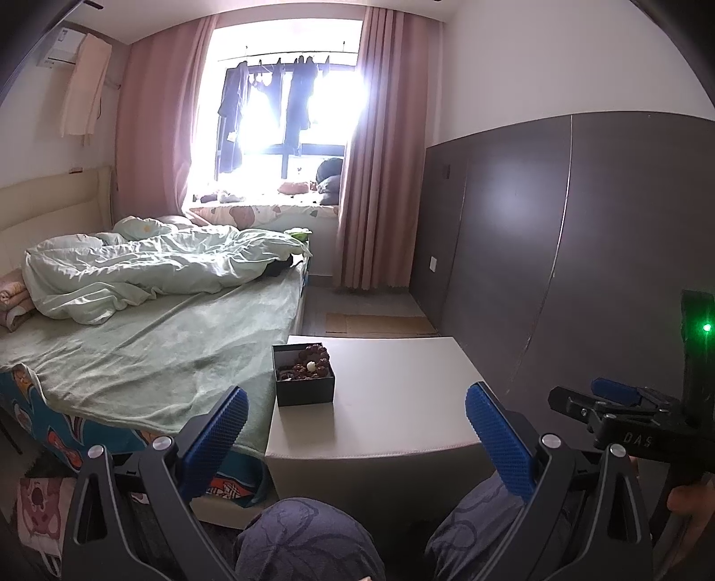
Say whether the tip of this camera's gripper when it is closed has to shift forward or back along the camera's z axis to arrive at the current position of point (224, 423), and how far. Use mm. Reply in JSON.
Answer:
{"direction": "back", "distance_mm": 33}

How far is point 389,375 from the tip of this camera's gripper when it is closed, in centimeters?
46.0

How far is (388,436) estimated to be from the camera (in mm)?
412

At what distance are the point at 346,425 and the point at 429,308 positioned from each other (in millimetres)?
1478

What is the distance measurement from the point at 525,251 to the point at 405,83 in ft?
5.22

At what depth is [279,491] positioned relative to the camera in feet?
1.30

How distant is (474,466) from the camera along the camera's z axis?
1.367 feet

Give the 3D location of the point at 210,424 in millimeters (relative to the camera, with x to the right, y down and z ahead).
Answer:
(-57, 46, 88)

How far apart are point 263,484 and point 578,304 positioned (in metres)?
0.89

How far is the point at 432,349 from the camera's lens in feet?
2.21

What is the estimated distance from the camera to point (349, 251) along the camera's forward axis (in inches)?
77.93

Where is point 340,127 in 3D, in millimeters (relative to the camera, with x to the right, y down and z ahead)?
(-176, -1869, 2426)

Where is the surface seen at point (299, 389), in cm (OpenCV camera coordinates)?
(-10.0, 14.2, 44.9)

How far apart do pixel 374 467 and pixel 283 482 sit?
0.16 m

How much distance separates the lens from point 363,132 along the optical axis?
63.45 inches

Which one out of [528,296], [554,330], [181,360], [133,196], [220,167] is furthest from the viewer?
[220,167]

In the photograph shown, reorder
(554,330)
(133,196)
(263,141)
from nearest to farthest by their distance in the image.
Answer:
(554,330), (133,196), (263,141)

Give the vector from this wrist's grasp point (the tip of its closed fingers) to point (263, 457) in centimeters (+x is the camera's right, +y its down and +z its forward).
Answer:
(-14.4, 19.8, 22.8)

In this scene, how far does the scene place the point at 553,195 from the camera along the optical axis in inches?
26.62

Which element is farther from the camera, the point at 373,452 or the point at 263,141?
the point at 263,141

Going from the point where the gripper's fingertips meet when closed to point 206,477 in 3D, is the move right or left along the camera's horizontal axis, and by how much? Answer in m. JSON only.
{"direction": "left", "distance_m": 0.056}

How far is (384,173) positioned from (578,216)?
1425 mm

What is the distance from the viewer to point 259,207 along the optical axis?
190.4 cm

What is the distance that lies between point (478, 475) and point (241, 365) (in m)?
0.55

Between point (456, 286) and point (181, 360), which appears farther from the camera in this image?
point (456, 286)

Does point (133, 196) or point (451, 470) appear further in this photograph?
point (133, 196)

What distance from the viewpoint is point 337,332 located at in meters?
1.59
